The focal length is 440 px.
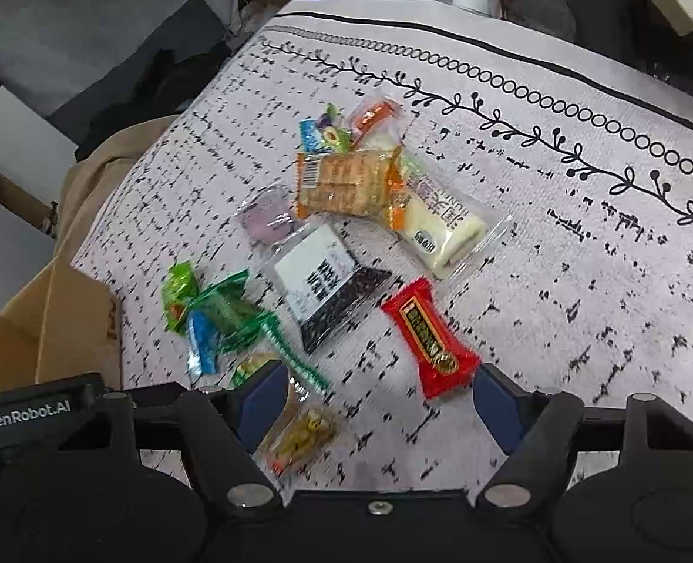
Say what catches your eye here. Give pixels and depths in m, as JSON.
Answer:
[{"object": "orange cracker pack", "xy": [347, 178], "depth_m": 0.265}, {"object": "white bar", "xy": [441, 223], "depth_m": 0.236}, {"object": "black-and-white pack", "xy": [326, 281], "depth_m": 0.262}, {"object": "box", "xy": [50, 328], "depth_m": 0.319}, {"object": "red bar", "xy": [429, 337], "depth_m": 0.222}, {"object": "nut pack", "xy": [303, 437], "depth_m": 0.236}]

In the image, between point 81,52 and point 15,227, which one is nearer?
point 15,227

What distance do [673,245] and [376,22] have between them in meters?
0.35

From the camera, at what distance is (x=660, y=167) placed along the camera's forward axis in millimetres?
193

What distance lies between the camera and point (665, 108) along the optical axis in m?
0.20

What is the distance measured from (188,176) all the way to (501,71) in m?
0.35

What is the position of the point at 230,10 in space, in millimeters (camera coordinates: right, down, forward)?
(-558, -1229, 1681)

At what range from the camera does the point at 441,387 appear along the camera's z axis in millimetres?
209

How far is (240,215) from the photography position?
324 mm

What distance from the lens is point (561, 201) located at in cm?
22.5

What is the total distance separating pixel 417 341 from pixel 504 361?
47 mm

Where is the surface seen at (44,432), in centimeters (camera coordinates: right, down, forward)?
(-10.5, 5.3, 11.8)

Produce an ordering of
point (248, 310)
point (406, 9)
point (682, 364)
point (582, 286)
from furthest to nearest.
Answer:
point (406, 9) → point (248, 310) → point (582, 286) → point (682, 364)

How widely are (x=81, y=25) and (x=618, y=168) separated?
2026 millimetres

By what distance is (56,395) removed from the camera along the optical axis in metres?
0.13

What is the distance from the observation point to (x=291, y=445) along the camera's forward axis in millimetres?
238

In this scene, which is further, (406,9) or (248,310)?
(406,9)

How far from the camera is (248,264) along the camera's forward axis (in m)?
0.34
